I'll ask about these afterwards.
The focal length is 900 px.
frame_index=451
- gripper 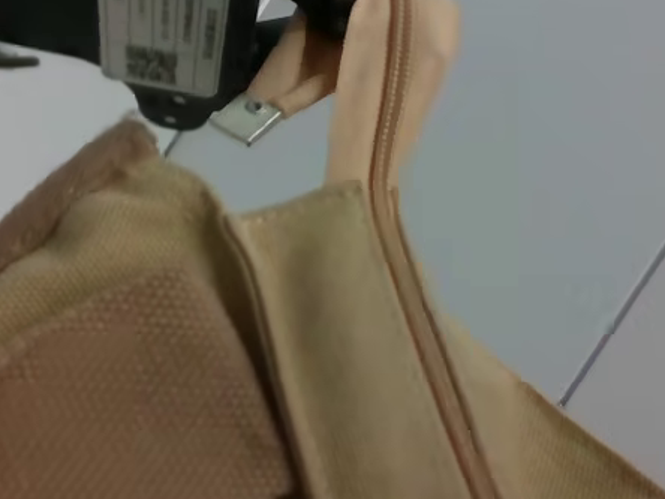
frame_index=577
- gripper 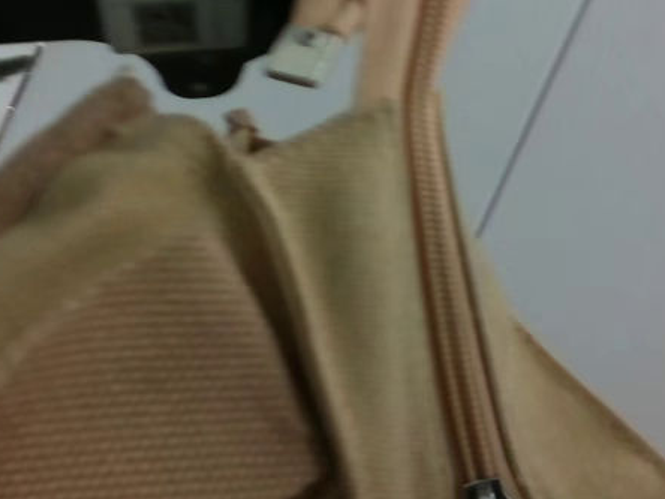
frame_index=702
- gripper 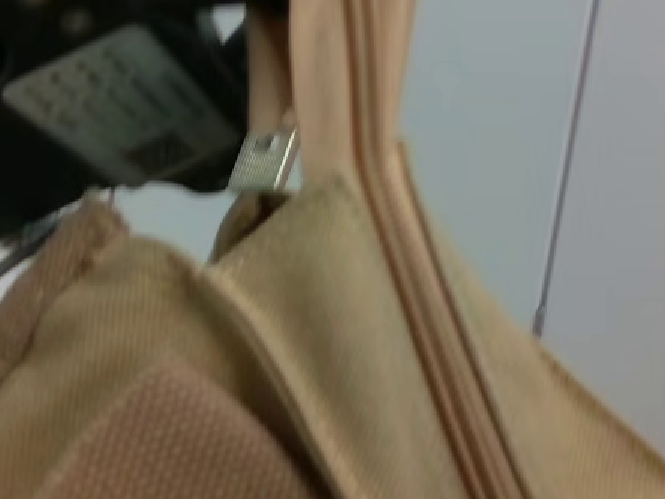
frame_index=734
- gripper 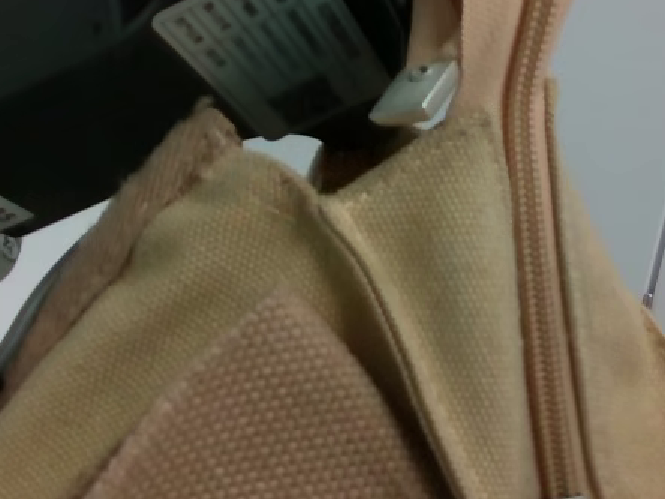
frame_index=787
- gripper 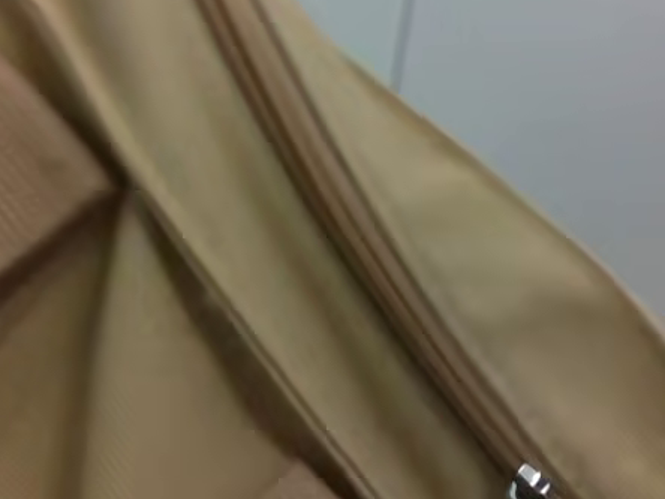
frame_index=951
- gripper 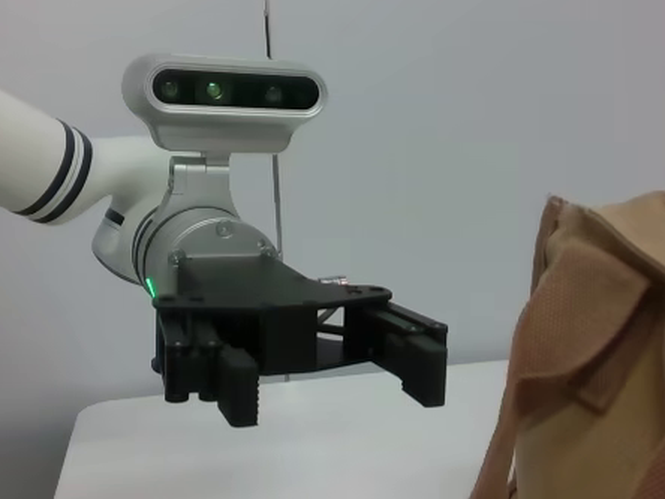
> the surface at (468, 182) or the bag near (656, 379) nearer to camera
the bag near (656, 379)
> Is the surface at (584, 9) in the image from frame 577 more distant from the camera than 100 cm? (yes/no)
no
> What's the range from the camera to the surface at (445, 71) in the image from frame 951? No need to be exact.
85 cm
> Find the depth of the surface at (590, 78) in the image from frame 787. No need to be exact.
46 cm
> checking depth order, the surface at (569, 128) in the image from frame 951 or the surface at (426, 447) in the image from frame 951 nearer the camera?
the surface at (426, 447) in the image from frame 951
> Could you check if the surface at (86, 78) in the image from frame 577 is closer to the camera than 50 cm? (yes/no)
no
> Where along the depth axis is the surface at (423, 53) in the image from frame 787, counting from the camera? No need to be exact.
50 cm
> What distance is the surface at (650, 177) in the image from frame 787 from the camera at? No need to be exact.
45 cm
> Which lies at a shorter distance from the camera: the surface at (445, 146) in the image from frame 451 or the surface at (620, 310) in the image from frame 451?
the surface at (620, 310) in the image from frame 451
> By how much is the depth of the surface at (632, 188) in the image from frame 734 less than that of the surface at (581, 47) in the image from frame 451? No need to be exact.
7 cm
